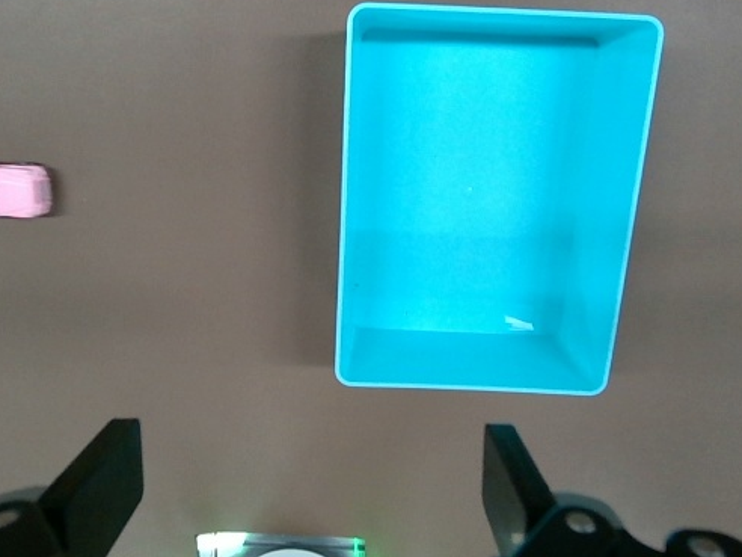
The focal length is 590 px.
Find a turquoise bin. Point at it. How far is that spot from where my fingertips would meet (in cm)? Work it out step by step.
Where the fingertips would meet: pixel (318, 434), depth ≈ 16.4 cm
Turquoise bin: pixel (495, 127), depth ≈ 56.8 cm
Forward = object depth − fingertip depth = 56.8 − 16.4 = 40.4 cm
Right of the fingertips ≈ 14.6 cm
Down from the fingertips ≈ -15.1 cm
Straight-line distance = √(forward² + right² + down²) = √(40.4² + 14.6² + (-15.1)²) = 45.5 cm
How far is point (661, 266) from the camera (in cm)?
59.9
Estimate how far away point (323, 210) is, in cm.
59.0
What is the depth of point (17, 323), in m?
0.624
